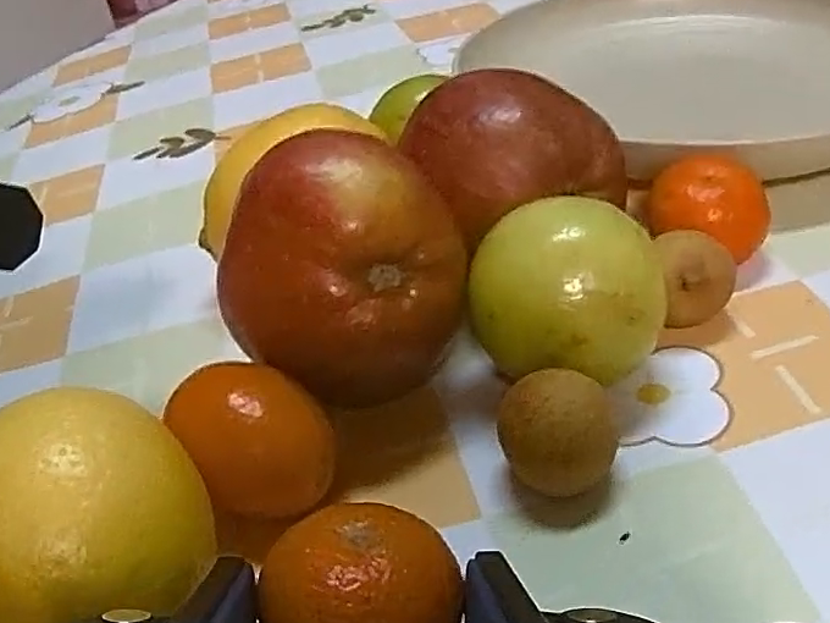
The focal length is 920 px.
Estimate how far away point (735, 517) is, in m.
0.181
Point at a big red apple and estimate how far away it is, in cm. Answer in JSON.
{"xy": [344, 266], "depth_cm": 19.6}
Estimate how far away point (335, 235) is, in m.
0.195
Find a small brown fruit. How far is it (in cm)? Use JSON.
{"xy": [555, 431], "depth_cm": 18.6}
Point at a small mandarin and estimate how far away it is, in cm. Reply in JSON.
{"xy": [360, 599], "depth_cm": 12.9}
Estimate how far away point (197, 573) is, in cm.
17.0
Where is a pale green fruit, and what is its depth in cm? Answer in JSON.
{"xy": [568, 291], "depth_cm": 19.9}
